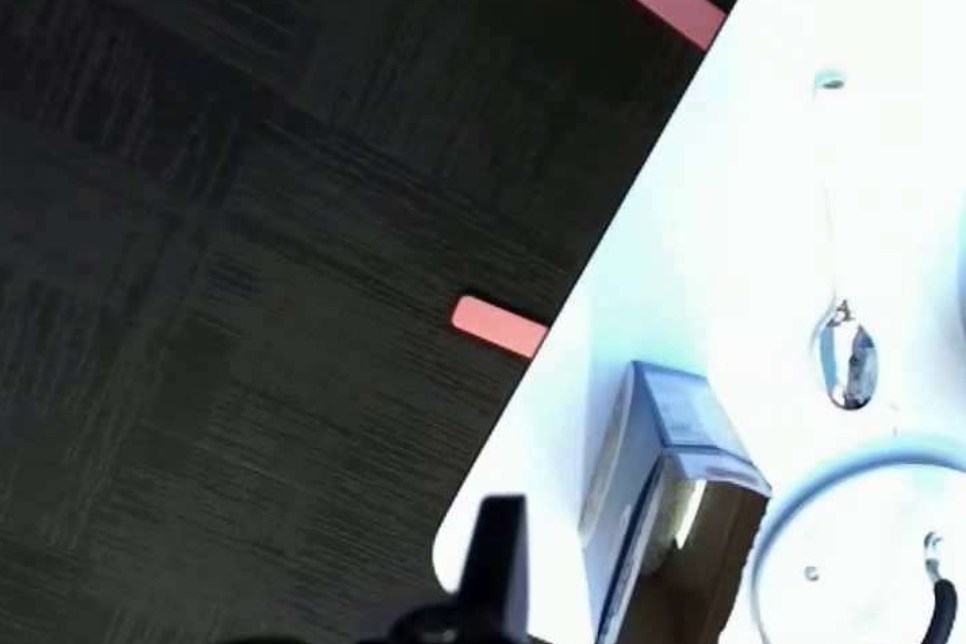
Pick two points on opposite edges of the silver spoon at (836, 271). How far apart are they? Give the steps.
Physical span ≈ 17.0 cm
Edges: (815, 83), (852, 408)
Span in pixels = sqrt((852 - 815)^2 + (408 - 83)^2) = 327 px
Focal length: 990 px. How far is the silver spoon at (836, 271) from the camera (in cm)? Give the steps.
Distance = focal length * physical span / span in pixels = 990 * 17.0 / 327 = 51.5 cm
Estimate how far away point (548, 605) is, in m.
0.576
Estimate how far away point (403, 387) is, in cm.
117.2
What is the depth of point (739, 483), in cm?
39.0
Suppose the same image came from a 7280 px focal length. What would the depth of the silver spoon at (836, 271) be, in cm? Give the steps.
Distance = focal length * physical span / span in pixels = 7280 * 17.0 / 327 = 378.5 cm
